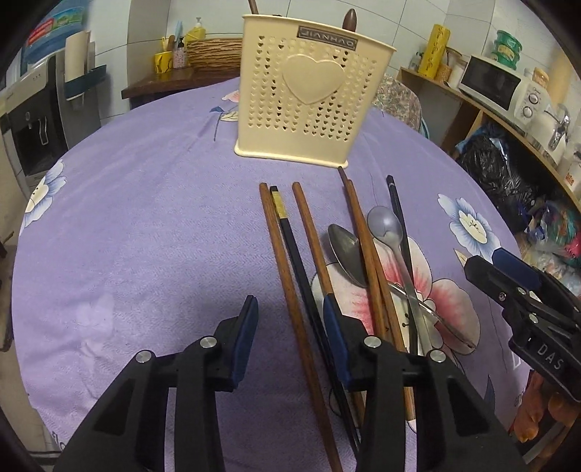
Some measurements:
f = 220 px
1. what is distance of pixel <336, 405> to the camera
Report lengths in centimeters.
about 10.0 cm
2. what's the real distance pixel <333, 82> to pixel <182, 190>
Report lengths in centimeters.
about 17.0 cm
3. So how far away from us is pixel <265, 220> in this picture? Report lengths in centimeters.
about 17.4 cm
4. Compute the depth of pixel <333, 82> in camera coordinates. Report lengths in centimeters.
about 16.4 cm
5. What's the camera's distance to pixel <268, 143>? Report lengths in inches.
about 8.7 in
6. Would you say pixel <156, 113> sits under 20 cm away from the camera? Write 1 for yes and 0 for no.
0
